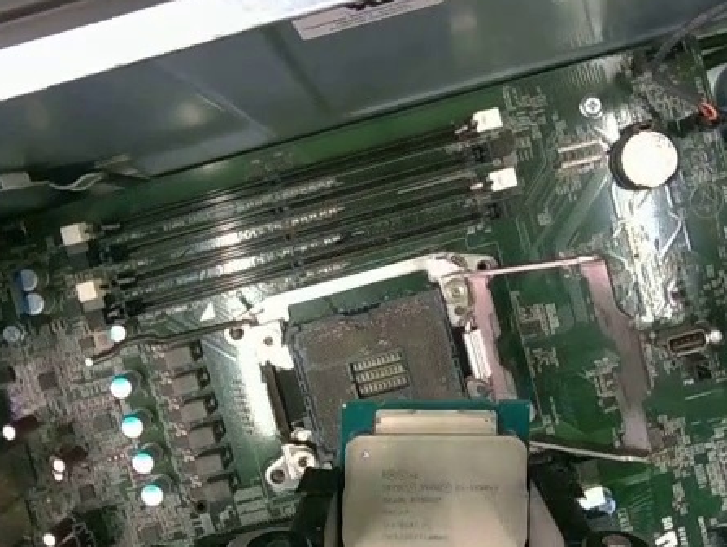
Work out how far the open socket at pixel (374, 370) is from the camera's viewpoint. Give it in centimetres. 24.1 cm from the camera.
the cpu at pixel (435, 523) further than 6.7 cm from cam Yes.
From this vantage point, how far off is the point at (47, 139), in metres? About 0.172 m from the camera.
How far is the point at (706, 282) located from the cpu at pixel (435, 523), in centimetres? Approximately 15.0 cm.
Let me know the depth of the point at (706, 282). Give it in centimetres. It's roughly 23.2 cm from the lens.
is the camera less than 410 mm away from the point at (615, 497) Yes.
